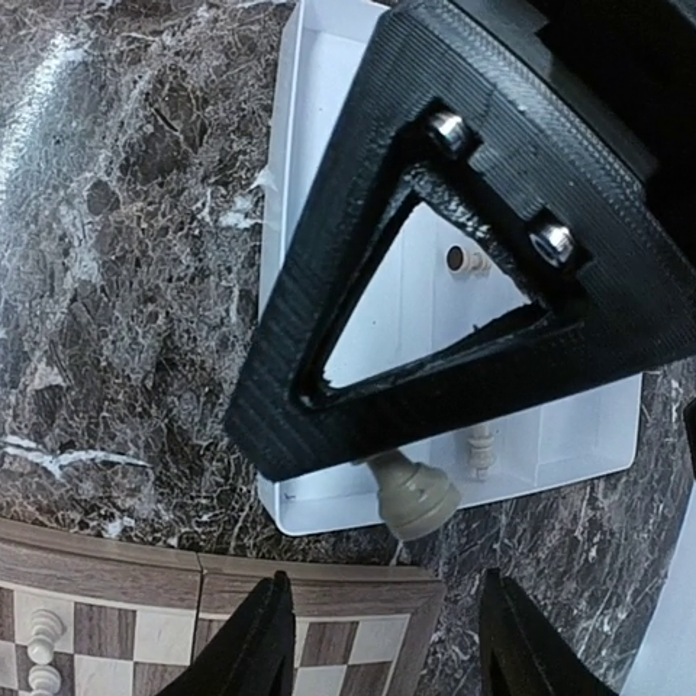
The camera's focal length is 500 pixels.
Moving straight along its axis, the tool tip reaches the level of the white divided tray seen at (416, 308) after twenty centimetres.
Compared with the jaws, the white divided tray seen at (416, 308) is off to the right.
